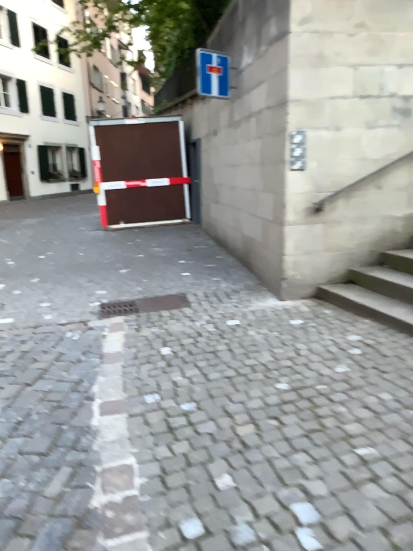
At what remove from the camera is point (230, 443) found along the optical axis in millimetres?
2260

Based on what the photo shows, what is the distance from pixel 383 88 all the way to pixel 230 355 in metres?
2.93

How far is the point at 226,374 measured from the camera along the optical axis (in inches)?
119

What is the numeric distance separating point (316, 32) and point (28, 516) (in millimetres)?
4270

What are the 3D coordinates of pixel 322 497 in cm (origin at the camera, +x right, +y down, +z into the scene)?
(47, 92, 183)

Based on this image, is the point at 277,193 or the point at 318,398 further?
the point at 277,193

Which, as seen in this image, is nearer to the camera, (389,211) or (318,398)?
(318,398)

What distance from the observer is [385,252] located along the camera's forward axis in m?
4.56

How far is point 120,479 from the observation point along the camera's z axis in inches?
81.3

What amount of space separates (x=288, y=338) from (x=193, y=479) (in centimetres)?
177

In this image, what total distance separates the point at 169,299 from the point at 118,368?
5.67 feet

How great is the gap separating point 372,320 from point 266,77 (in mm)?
2661

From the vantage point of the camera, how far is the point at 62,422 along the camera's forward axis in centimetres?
259

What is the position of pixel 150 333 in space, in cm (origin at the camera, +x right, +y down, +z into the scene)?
(-48, 55, 392)

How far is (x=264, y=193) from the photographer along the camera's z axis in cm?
477

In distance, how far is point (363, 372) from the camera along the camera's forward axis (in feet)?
9.50

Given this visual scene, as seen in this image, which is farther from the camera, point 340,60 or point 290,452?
point 340,60

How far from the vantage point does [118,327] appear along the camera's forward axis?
414cm

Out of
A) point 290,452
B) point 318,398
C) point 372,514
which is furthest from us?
point 318,398

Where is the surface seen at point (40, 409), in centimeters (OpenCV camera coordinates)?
(-99, 84, 273)

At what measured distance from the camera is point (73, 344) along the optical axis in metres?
3.79

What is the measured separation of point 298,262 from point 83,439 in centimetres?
278

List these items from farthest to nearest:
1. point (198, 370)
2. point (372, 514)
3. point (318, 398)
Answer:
point (198, 370) > point (318, 398) > point (372, 514)
